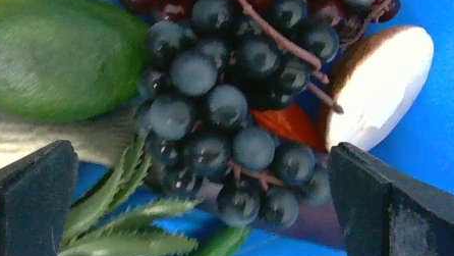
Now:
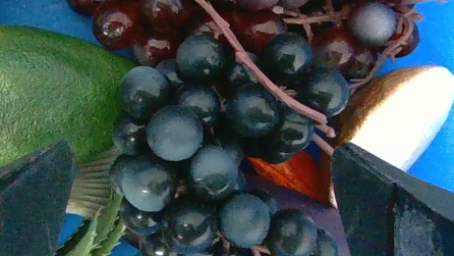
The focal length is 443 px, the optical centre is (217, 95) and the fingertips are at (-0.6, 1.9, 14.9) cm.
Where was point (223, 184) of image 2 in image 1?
[235, 113]
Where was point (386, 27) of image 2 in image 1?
out of view
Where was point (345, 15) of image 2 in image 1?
out of view
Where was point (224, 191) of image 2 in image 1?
[236, 120]
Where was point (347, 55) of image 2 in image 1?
[338, 18]
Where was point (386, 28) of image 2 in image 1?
out of view
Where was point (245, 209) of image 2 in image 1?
[254, 139]
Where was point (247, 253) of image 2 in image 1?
[255, 182]
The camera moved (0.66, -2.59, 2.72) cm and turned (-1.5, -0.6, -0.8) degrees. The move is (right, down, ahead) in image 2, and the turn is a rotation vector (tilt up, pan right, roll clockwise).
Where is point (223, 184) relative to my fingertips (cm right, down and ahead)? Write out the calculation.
In image 1: (235, 113)
Lens distortion: small
Corrected for the turn = (235, 113) rotated by (1.5, 0.6, 0.8) degrees = (239, 102)
Parallax in y = 102 - 184 = -82 px
Pixels from centre = 102 - 95 = 7 px
Depth = (focal length × move down - pixels from centre × move ahead) / parallax = (443 × (-2.59) - 7 × 2.72) / (-82) = (-1147.37 - 19.04) / (-82) = -1166.41 / (-82) = 14.2 cm
Right of the camera = (x - centre x) × depth / focal length = (223 - 217) × 14.2 / 443 = 0.2 cm
Down from the camera = (y - centre y) × depth / focal length = (184 - 95) × 14.2 / 443 = 2.9 cm
From the fingertips = (right, down, depth) - fingertips = (0.2, 2.9, 14.2) - (-0.6, 1.9, 14.9) = (0.8, 1.0, -0.7) cm
Would closing now pinch that exact spot? yes
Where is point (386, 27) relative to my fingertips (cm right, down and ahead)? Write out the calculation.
In image 1: out of view, so can't triangulate
Depth by eye ≈ 18.6 cm
Right of the camera = (x - centre x) × depth / focal length = (386 - 217) × 18.6 / 443 = 7.1 cm
Down from the camera = (y - centre y) × depth / focal length = (27 - 95) × 18.6 / 443 = -2.9 cm
From the fingertips = (right, down, depth) - fingertips = (7.1, -2.9, 18.6) - (-0.6, 1.9, 14.9) = (7.7, -4.8, 3.7) cm
Would closing now pinch that exact spot? no
